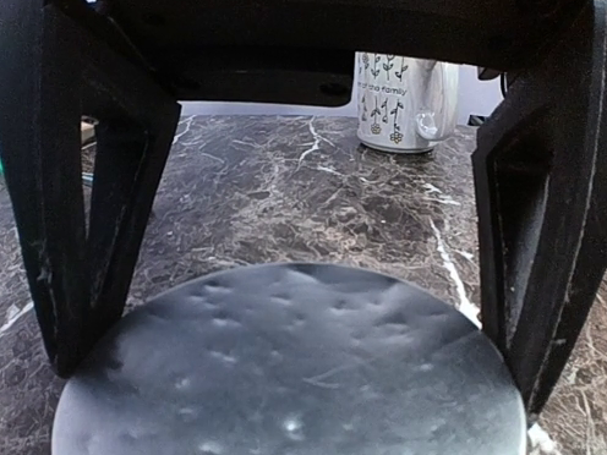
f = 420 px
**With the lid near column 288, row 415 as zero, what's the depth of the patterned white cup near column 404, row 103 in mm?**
312 mm

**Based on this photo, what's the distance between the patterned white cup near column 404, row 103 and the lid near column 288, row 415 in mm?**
357 mm

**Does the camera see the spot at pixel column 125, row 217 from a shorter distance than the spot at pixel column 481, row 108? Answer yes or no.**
yes

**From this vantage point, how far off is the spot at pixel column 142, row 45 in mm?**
91 mm

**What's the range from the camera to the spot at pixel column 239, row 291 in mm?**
86 mm

